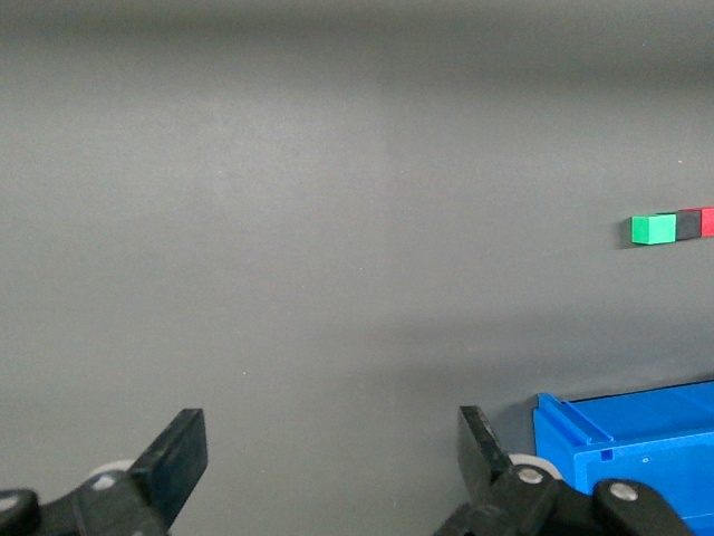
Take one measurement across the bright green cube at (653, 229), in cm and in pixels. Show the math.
Actual span: about 3.8 cm
Edge pixels: (653, 214), (653, 243)
Apparent span = 243 - 214 = 29 px
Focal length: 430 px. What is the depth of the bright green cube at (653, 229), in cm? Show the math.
Depth = focal length * actual span / apparent span = 430 * 3.8 / 29 = 56.3 cm
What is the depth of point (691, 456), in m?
0.614
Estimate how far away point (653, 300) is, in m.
0.595
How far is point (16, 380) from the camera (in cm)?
57.2
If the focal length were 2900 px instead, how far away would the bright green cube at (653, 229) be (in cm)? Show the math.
Depth = focal length * actual span / apparent span = 2900 * 3.8 / 29 = 380.0 cm
